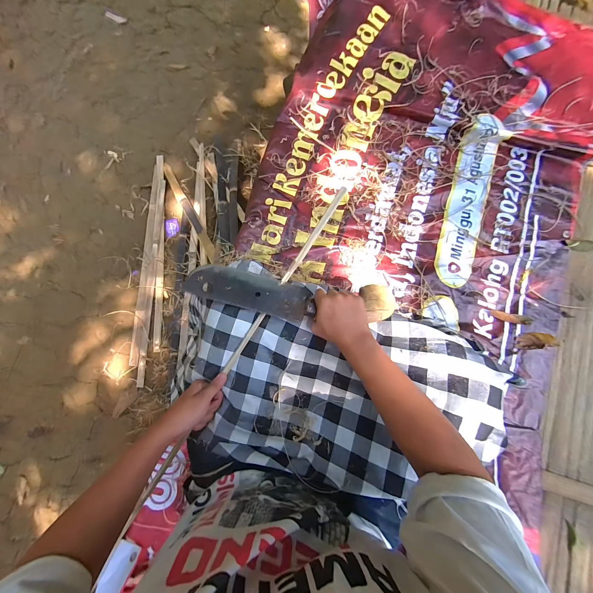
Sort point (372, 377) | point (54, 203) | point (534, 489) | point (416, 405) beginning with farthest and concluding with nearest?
point (54, 203)
point (534, 489)
point (372, 377)
point (416, 405)

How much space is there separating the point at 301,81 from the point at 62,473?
5.373 ft

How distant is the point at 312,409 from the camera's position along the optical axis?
17.70 inches

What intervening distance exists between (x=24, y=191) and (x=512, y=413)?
1950 millimetres

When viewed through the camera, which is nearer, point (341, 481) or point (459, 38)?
point (341, 481)

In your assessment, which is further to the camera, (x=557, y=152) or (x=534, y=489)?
(x=557, y=152)

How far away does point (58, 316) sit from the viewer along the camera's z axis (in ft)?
3.437

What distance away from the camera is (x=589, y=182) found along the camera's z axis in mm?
717

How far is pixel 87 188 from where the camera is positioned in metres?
1.136

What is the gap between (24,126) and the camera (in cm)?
115.8

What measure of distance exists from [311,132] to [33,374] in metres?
1.406

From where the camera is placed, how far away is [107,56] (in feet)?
4.026

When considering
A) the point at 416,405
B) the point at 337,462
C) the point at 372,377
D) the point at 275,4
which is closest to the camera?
the point at 416,405

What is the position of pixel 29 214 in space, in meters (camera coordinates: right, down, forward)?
(-1.182, -0.365, 1.109)

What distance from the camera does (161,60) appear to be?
1250 mm

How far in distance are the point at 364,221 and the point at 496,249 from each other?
35.8 cm

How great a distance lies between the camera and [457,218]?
2.226ft

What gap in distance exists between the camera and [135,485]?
339mm

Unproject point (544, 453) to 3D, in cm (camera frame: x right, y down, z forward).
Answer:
(57.4, 36.4, 58.0)

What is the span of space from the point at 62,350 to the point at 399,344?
1297 millimetres

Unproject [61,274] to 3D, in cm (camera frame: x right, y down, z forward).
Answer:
(-102.7, -9.8, 109.4)

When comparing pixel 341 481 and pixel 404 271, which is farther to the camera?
pixel 404 271

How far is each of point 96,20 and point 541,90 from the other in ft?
6.312
